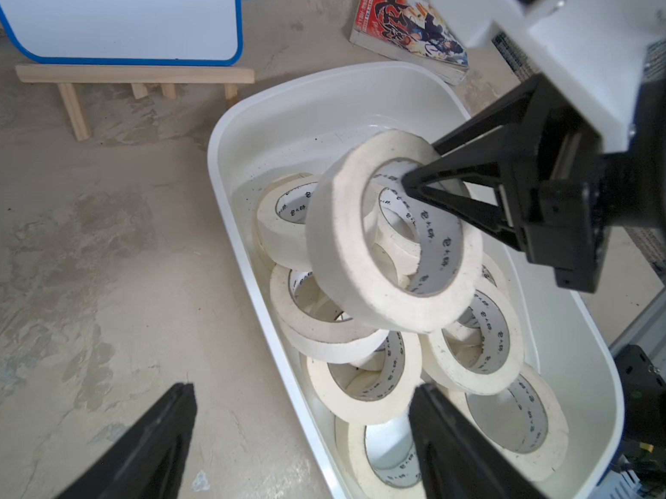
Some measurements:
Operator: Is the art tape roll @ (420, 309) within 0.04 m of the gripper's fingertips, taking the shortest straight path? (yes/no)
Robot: No
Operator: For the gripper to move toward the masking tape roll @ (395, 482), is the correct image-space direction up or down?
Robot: Down
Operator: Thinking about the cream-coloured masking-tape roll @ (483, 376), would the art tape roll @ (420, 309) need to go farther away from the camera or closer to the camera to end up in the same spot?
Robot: Farther
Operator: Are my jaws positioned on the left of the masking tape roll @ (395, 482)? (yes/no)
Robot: Yes
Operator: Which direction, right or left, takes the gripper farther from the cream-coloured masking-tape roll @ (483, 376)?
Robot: Left
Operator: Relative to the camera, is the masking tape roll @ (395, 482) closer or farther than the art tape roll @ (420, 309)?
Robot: Farther
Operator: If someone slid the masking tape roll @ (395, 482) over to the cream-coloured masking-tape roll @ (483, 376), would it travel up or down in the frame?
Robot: Up
